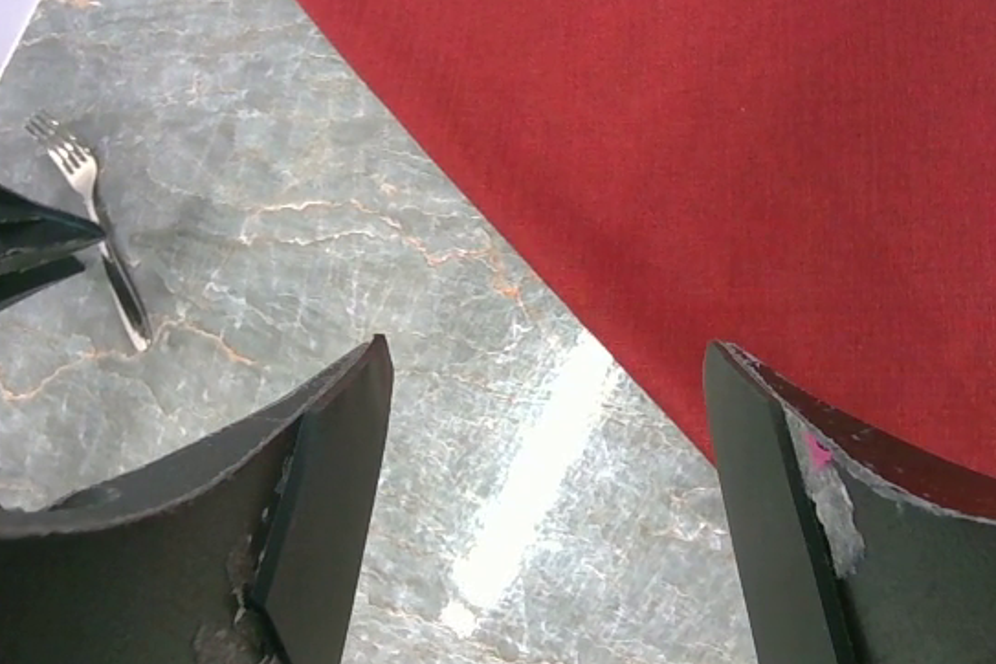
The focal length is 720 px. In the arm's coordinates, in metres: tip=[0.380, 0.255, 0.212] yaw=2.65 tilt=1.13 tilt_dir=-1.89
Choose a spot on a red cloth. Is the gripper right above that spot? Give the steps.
Red cloth: at (785, 85)
Going straight down, the gripper lands at: (699, 397)
Error right in the picture ≈ 0.049 m
Error up in the picture ≈ 0.141 m
Picture right, in the arm's axes = (cos(yaw), sin(yaw)) = (cos(2.65), sin(2.65)) = (-0.882, 0.472)
Picture up, in the arm's axes = (-sin(yaw), cos(yaw)) = (-0.472, -0.882)
Move = error right * picture right + error up * picture up = 0.049 * (-0.882, 0.472) + 0.141 * (-0.472, -0.882) = (-0.110, -0.101) m
Goal = tip + move = (0.380, 0.255) + (-0.110, -0.101) = (0.270, 0.154) m
Distance to move = sqrt((-0.110)^2 + (-0.101)^2) = 0.149 m
Lined up (within 0.02 m)? 0.149 >= 0.02, so no
